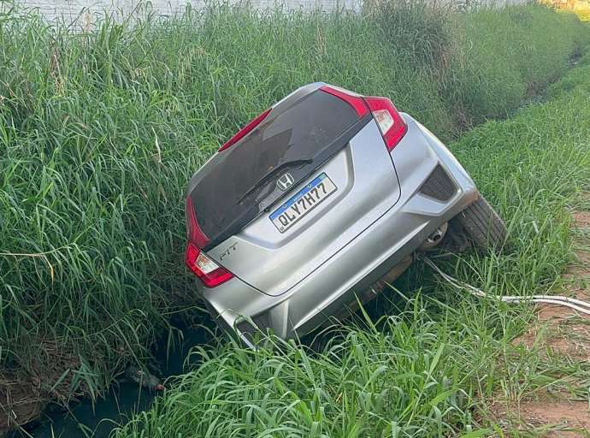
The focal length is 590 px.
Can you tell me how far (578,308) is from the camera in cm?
290

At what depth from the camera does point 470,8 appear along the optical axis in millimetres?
13109

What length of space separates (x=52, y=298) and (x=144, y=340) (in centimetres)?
72

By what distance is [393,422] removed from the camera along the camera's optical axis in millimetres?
2078

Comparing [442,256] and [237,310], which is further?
[442,256]

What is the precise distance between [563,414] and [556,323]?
75 centimetres

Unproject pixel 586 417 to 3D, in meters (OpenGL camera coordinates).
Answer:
(1.05, -0.72, -2.12)

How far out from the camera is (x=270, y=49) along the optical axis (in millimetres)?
6727

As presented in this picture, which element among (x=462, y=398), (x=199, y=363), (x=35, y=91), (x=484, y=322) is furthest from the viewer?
(x=35, y=91)

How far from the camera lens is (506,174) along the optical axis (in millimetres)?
4871

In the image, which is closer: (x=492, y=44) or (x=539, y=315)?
(x=539, y=315)

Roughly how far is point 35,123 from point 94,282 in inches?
51.3

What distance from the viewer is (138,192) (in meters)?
4.16

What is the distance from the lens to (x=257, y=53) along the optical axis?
266 inches

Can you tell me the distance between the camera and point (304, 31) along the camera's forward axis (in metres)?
7.79

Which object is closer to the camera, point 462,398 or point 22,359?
point 462,398

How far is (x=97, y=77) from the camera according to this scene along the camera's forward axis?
4.88 meters

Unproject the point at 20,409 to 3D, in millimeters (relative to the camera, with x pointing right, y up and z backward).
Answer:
(-1651, -1143, -3520)

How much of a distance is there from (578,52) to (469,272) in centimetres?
1984

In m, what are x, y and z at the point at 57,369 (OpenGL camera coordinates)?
(-1.47, -0.93, -3.62)

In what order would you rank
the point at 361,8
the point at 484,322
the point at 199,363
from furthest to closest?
the point at 361,8 → the point at 199,363 → the point at 484,322

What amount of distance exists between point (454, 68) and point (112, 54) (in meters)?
5.93

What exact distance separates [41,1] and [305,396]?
5.10 metres
